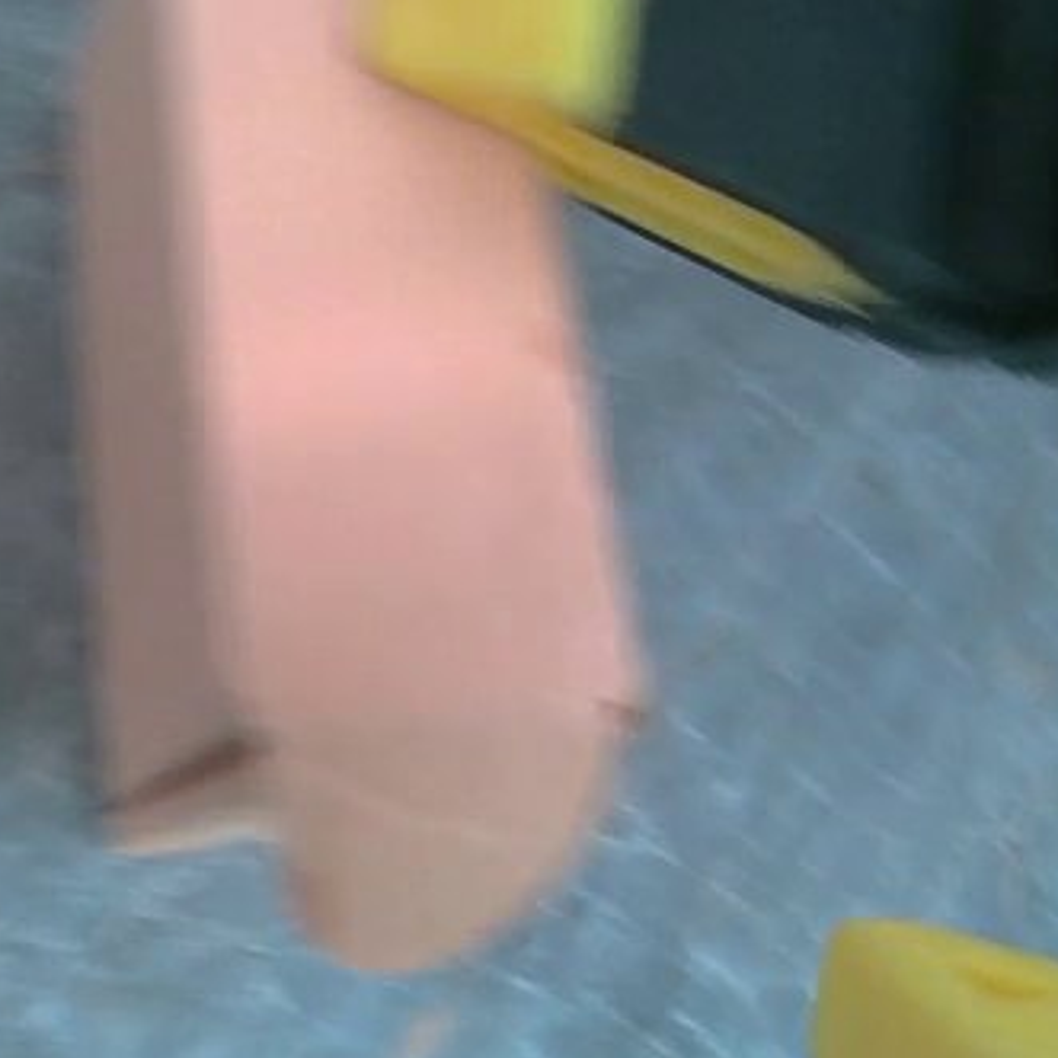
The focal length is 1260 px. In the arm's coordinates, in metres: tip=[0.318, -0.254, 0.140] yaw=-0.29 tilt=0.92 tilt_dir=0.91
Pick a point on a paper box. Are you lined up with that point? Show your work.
Paper box: at (359, 385)
Going straight down, the gripper lands at: (32, 1001)
Error right in the picture ≈ 0.010 m
Error up in the picture ≈ 0.060 m
Picture right, in the arm's axes = (cos(yaw), sin(yaw)) = (cos(-0.29), sin(-0.29)) = (0.958, -0.286)
Picture up, in the arm's axes = (-sin(yaw), cos(yaw)) = (0.286, 0.958)
Move = error right × picture right + error up × picture up = 0.010 × (0.958, -0.286) + 0.060 × (0.286, 0.958) = (0.027, 0.055) m
Goal = tip + move = (0.318, -0.254) + (0.027, 0.055) = (0.345, -0.199) m
Distance to move = √(0.027² + 0.055²) = 0.061 m
Lined up (within 0.02 m)? 0.061 ≥ 0.02, so no
